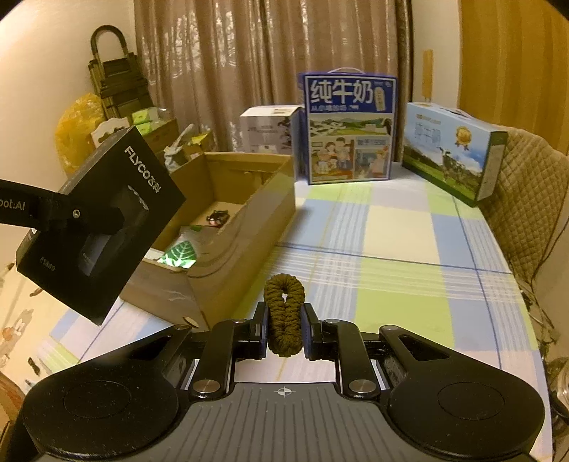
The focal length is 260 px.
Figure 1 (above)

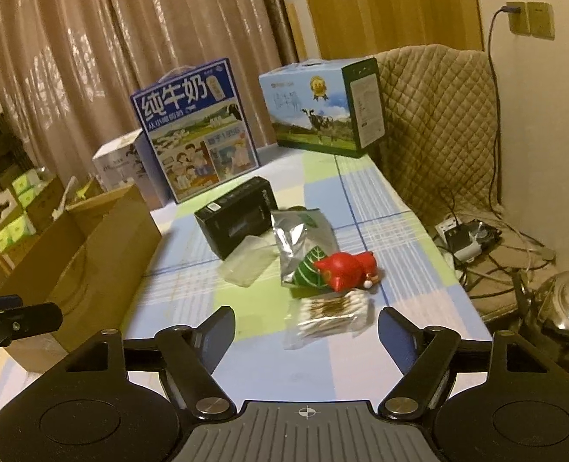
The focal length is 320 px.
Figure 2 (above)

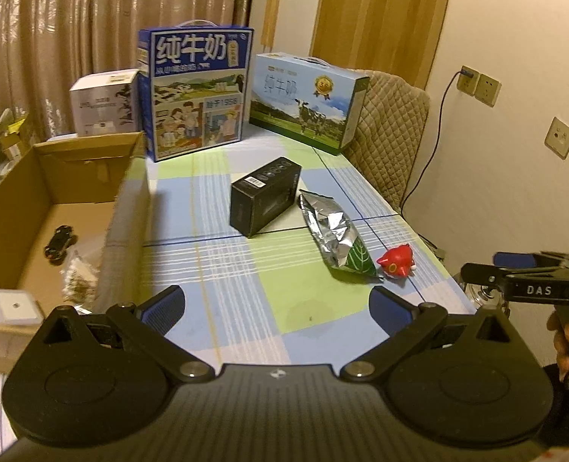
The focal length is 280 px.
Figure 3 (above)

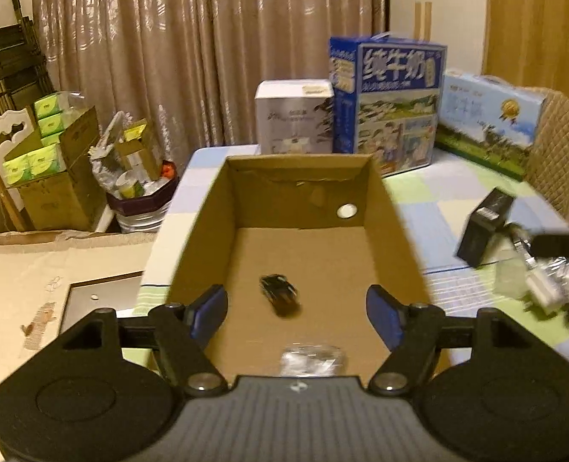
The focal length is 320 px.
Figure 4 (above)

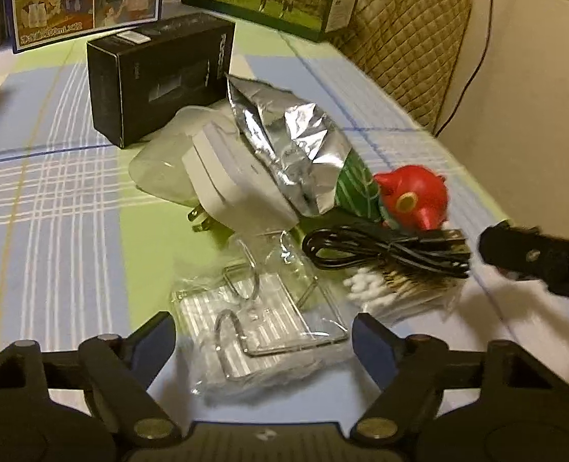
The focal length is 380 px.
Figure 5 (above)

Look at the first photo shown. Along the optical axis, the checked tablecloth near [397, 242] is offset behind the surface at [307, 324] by 14.3 in.
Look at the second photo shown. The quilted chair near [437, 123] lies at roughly 31.2 in from the camera.
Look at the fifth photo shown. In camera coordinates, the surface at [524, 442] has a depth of 1.9 in.
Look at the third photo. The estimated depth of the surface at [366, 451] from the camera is 1.5 in.
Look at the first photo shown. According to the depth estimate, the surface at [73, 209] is 4.7 in from the camera.
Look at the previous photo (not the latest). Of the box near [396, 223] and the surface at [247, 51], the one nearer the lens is the box near [396, 223].
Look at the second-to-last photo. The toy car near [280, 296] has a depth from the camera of 15.4 in.
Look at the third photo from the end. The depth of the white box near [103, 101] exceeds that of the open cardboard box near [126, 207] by 5.4 in.
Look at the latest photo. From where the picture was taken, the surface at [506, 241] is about 6.0 in away.
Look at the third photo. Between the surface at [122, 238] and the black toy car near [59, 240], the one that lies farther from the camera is the black toy car near [59, 240].
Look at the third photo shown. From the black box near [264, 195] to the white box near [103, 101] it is 14.7 in.
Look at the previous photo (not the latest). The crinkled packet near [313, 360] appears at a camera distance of 12.7 in.
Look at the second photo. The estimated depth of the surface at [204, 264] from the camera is 20.6 in.
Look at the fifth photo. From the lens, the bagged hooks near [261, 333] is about 6.3 in away.
